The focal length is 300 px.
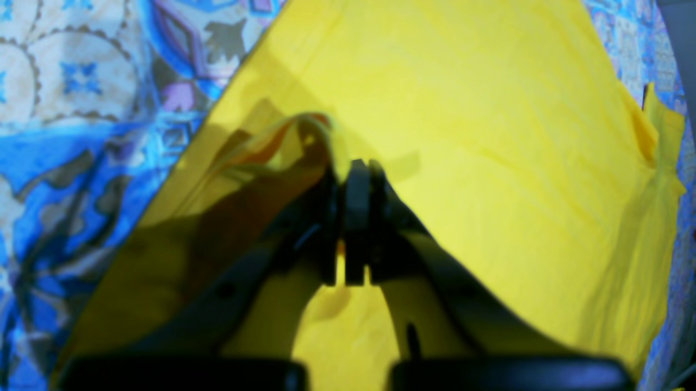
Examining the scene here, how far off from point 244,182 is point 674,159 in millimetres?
665

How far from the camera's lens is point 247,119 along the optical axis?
123 mm

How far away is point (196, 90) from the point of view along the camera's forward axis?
0.11 metres

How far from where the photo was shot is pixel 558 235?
0.27 meters

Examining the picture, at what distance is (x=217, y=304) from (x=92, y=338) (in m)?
0.07

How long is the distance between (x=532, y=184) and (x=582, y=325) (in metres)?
0.18

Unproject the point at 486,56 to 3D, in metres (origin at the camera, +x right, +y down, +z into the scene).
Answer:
(0.096, -0.103, 0.212)

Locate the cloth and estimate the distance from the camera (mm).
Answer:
(489, 136), 216 mm

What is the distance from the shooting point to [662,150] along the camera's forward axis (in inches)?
17.11

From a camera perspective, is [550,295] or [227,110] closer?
[227,110]

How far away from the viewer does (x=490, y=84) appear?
215mm

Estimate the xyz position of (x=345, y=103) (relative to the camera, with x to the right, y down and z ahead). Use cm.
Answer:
(-0.4, -4.8, 15.1)

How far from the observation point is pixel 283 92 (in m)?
0.13

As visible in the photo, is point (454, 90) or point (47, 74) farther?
point (454, 90)

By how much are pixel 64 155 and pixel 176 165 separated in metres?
0.03

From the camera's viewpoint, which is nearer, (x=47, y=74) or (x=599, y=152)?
(x=47, y=74)

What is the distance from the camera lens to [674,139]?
1.537 feet

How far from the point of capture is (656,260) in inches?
16.64
